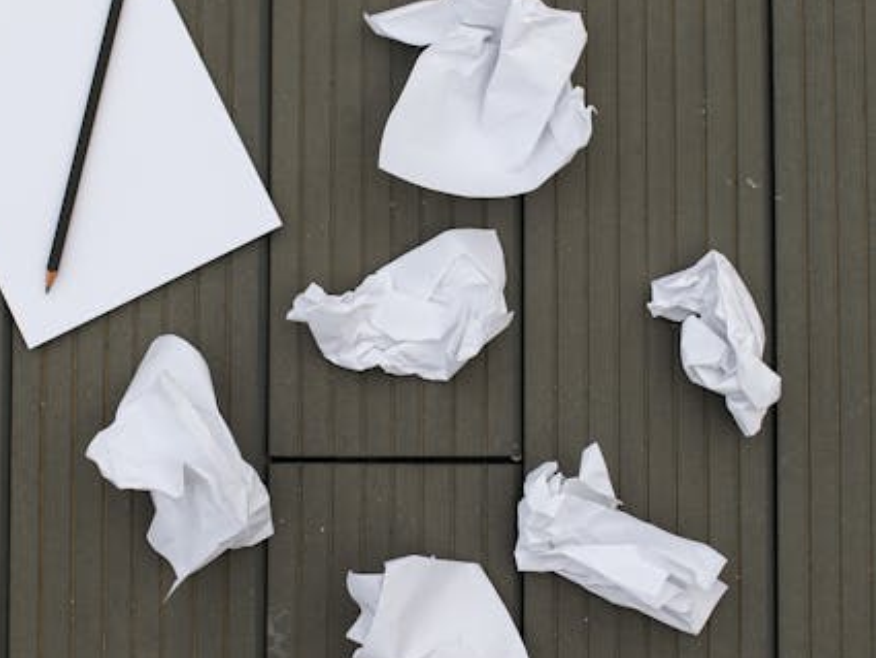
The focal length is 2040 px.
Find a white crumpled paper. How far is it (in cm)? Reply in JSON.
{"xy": [182, 461], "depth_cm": 107.1}
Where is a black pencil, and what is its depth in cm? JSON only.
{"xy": [83, 139], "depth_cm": 111.5}
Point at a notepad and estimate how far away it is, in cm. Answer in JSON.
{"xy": [31, 106], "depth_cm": 112.6}
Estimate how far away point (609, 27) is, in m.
1.128
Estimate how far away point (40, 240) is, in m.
1.119
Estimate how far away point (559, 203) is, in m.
1.123
